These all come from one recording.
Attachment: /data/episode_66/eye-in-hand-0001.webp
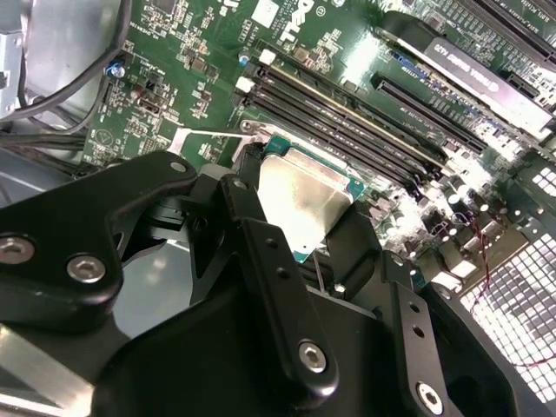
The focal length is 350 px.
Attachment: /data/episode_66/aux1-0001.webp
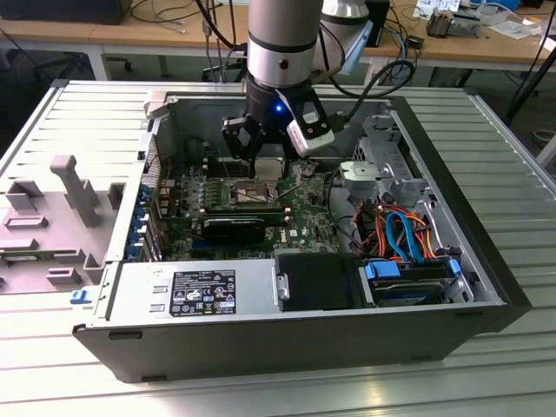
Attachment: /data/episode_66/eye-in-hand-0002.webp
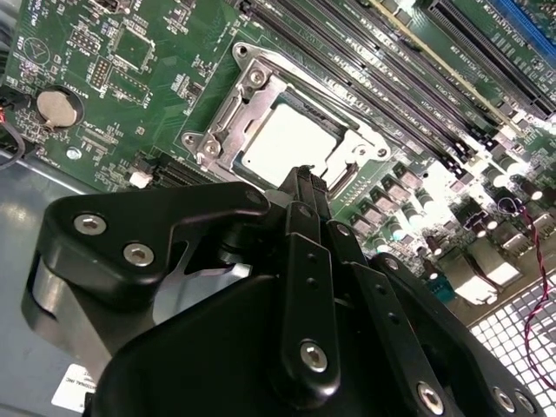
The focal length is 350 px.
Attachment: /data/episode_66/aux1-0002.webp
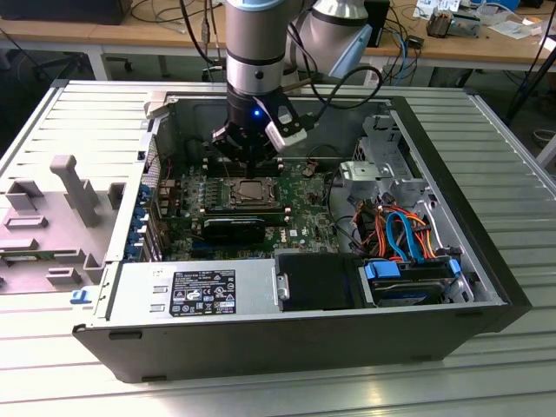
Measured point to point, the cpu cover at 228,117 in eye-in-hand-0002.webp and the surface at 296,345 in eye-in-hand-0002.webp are 5.5 inches apart.
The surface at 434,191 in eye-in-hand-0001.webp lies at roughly 9.5 inches from the camera.
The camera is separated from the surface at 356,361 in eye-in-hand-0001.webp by 3.0 inches.
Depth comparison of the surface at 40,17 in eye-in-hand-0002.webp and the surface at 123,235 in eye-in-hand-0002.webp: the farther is the surface at 40,17 in eye-in-hand-0002.webp.
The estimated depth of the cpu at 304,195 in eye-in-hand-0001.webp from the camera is 5.8 inches.
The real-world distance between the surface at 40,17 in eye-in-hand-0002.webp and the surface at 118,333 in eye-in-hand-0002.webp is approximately 6.7 inches.
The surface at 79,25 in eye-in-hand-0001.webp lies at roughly 8.4 inches from the camera.
